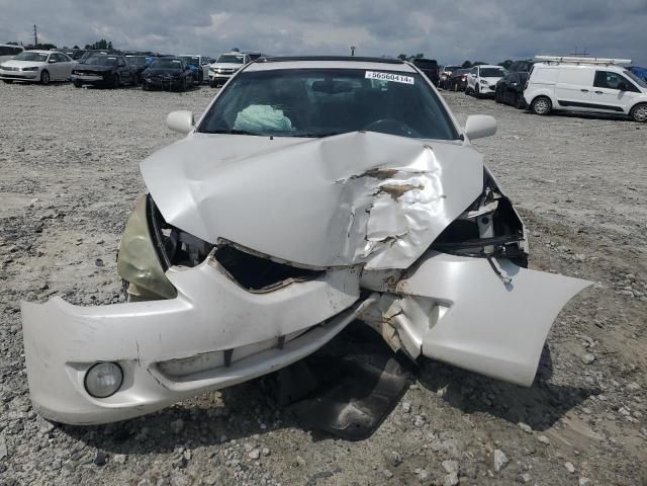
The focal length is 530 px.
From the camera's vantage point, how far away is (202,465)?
2.28 metres

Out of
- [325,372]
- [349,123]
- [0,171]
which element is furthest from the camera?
[0,171]

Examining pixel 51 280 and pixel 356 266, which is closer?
pixel 356 266

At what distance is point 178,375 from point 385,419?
41.0 inches

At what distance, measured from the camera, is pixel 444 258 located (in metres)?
2.44

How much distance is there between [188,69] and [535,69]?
1486 centimetres

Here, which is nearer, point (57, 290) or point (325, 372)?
point (325, 372)

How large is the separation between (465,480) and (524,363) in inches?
21.9

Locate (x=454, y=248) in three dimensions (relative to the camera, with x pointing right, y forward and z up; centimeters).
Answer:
(63, 256, -3)

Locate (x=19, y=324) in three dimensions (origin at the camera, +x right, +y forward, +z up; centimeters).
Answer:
(-185, 325, -50)

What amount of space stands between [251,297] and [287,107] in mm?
1894

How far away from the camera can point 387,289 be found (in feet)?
8.09

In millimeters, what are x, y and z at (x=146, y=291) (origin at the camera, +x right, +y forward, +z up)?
(-790, 2377, -214)

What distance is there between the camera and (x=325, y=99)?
146 inches

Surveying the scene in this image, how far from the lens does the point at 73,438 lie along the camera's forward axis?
2.37m

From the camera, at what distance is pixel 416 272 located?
7.97 feet

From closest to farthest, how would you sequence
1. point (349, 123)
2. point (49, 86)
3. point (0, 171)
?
point (349, 123) → point (0, 171) → point (49, 86)

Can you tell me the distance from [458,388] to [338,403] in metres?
0.69

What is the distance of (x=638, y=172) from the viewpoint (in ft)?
30.1

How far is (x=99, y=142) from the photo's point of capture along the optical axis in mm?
9734

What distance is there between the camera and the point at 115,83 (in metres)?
22.5

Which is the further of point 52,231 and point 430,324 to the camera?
point 52,231

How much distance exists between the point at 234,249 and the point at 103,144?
26.5 ft
